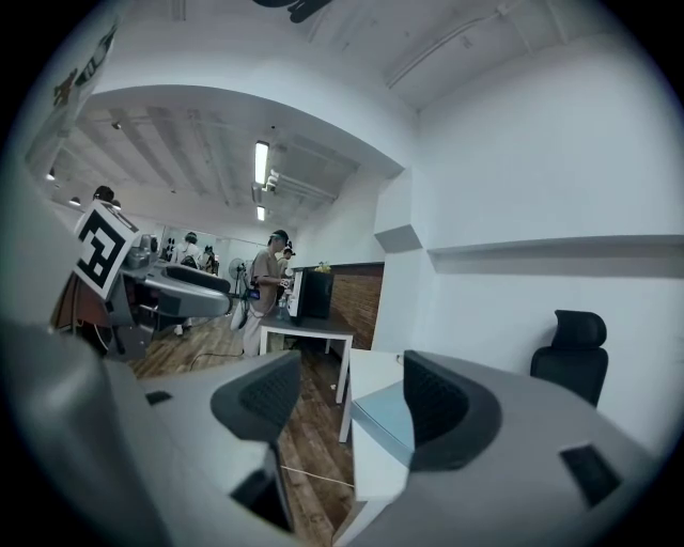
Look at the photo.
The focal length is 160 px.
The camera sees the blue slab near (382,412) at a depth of 34.9 centimetres.
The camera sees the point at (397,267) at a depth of 129.8 centimetres.
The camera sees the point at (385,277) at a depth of 140.5 centimetres.
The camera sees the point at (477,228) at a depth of 78.6 centimetres.
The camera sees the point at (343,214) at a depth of 259.9 centimetres.
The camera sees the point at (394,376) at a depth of 65.5 centimetres.
